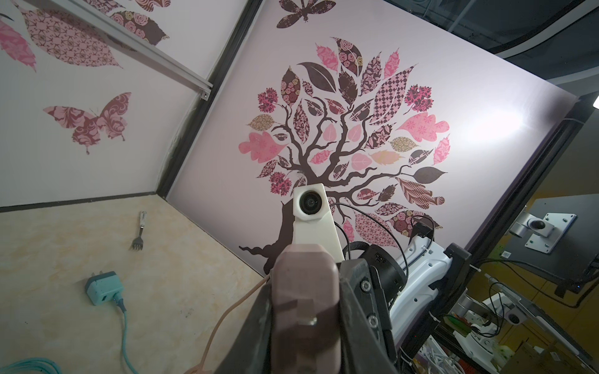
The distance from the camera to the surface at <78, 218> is 0.508 m.
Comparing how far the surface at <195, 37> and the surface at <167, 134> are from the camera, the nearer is the surface at <195, 37>.
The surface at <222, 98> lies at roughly 0.801 m from the camera.
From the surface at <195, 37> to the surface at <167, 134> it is 0.326 m.
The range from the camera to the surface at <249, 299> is 0.587 m.
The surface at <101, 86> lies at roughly 0.519 m from the camera.
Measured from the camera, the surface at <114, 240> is 0.510 m away.
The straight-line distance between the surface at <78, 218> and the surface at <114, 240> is 0.100 m.
